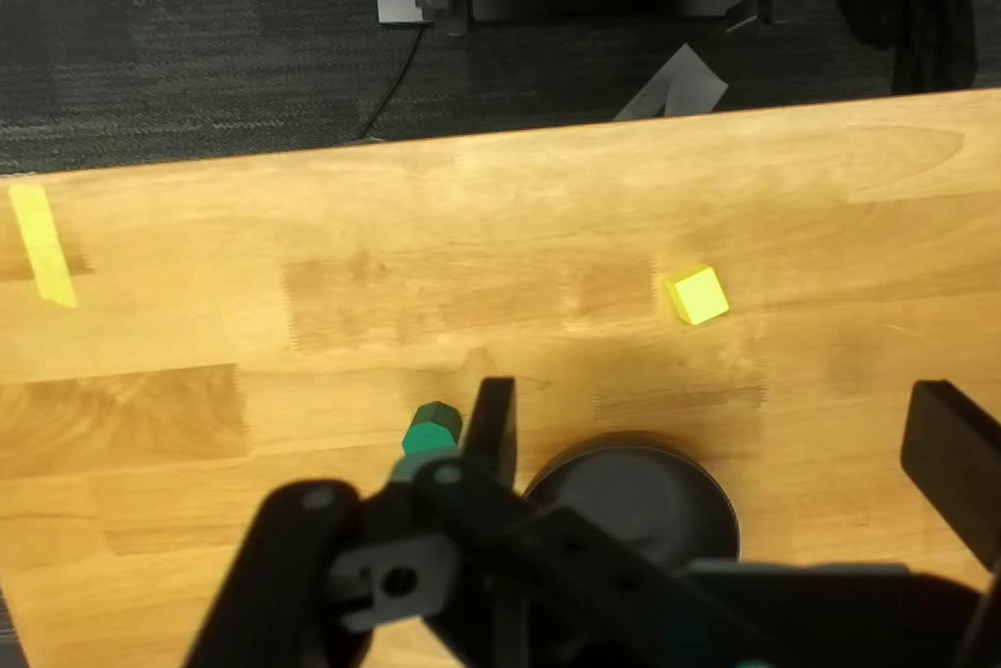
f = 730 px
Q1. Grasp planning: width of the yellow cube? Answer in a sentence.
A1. The estimated width of the yellow cube is 3.7 cm.

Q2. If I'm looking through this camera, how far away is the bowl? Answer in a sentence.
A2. From where the picture was taken, the bowl is about 58.8 cm away.

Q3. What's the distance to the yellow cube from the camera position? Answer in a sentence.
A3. The estimated depth of the yellow cube from the camera is 52.0 cm.

